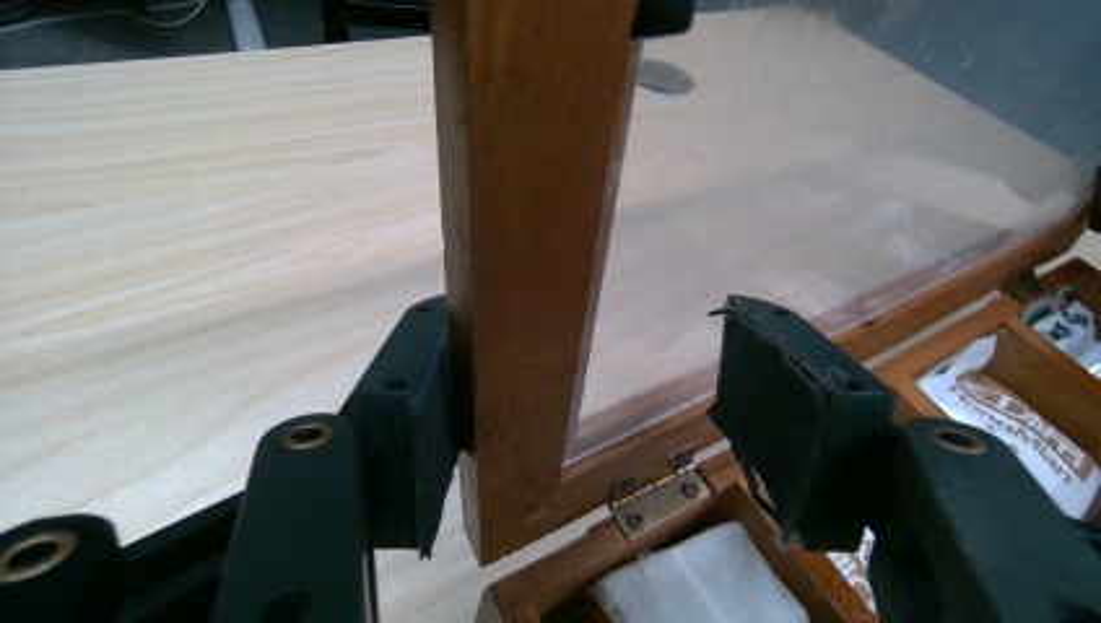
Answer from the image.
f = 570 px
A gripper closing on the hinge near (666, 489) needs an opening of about 0.011 m.
